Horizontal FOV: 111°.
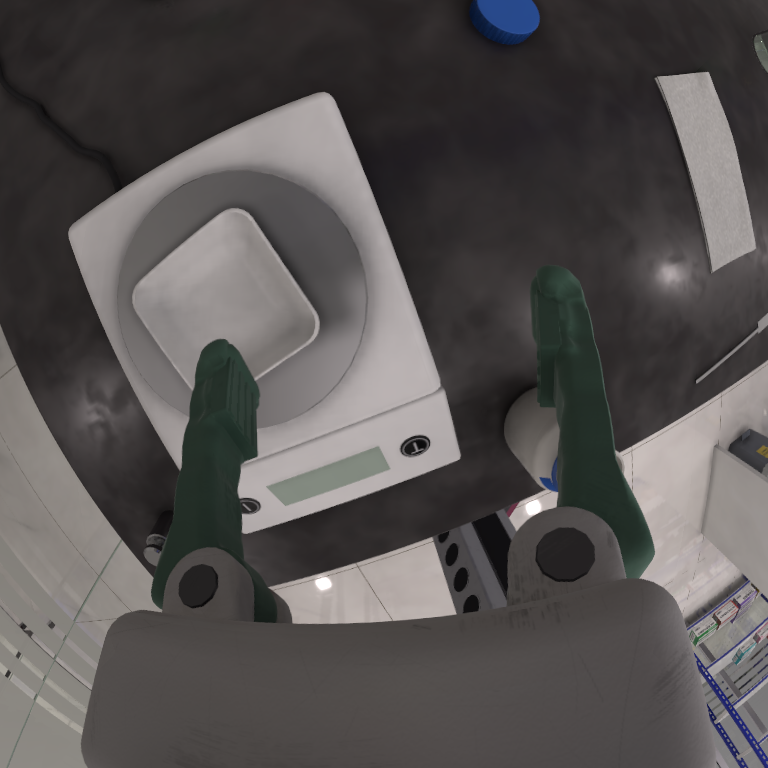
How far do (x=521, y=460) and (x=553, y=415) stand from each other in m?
0.047

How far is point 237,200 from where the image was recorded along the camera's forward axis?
18.5 centimetres

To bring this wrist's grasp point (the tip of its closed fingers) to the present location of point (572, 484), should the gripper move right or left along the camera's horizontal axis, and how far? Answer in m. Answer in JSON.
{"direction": "right", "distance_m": 0.034}

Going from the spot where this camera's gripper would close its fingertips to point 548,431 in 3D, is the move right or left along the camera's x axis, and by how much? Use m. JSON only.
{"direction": "right", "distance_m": 0.113}

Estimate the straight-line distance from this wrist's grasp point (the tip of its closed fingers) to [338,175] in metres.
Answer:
0.118

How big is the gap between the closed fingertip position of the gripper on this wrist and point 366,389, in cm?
10.7

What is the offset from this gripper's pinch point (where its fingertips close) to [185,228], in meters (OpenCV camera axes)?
(-0.108, -0.068, 0.052)

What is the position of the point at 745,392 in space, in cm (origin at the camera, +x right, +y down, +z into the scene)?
(181.5, 4.3, 141.3)

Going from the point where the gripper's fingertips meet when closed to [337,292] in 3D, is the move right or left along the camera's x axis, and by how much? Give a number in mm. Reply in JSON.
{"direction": "left", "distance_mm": 24}

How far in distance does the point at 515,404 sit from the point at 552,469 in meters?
0.073

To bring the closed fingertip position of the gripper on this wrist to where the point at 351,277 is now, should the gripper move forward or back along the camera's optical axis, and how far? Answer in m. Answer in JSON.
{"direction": "forward", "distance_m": 0.071}

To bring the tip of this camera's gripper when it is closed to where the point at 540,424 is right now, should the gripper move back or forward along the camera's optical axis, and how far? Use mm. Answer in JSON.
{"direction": "forward", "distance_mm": 132}

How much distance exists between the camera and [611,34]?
0.698 feet

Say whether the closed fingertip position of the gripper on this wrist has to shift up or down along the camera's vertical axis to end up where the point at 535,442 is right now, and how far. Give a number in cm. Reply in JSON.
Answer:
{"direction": "down", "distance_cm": 5.8}

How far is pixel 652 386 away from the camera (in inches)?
12.86

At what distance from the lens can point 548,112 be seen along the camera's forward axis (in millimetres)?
239

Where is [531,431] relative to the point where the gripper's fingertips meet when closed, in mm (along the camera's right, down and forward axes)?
(107, 51, 137)

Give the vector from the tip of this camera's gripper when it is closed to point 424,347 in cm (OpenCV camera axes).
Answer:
(2.5, -0.5, 10.1)

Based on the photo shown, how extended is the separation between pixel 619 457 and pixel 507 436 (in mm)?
100

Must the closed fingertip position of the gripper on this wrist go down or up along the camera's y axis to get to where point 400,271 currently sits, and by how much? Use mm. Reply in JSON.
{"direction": "up", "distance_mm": 48}
